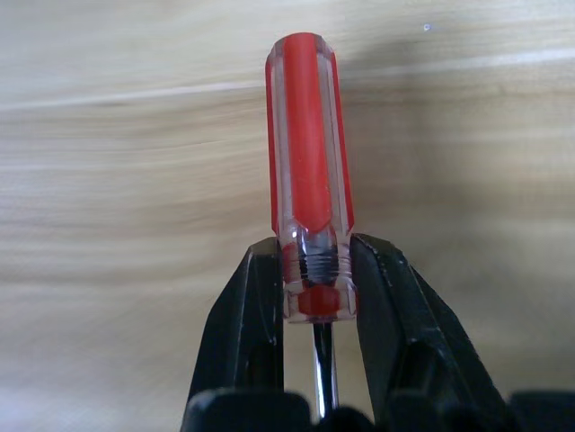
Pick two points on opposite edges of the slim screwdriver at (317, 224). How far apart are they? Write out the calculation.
Physical span ≈ 2.3 cm
Endpoints: (272, 227), (353, 223)
Span in pixels = √((353 - 272)² + (227 - 223)²) = 81 px
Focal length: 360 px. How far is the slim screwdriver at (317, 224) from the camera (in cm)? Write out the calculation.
Distance = focal length × physical span / span in pixels = 360 × 2.3 / 81 = 10.2 cm
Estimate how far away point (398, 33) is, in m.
0.14
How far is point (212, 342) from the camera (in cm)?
6.5
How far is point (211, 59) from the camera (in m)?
0.16
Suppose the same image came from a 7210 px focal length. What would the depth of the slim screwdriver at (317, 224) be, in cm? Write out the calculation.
Distance = focal length × physical span / span in pixels = 7210 × 2.3 / 81 = 204.7 cm
